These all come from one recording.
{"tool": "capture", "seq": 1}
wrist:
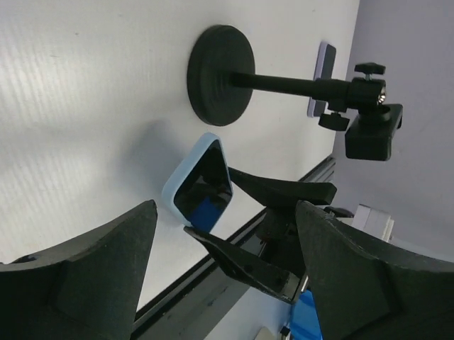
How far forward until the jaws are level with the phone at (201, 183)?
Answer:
77 mm
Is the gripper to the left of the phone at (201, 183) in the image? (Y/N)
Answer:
N
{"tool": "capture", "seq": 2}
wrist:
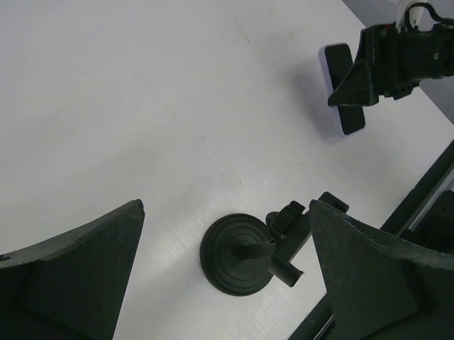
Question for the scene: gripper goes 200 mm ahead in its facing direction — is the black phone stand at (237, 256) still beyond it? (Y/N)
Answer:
N
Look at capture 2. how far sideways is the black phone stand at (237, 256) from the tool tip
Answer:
14 mm right
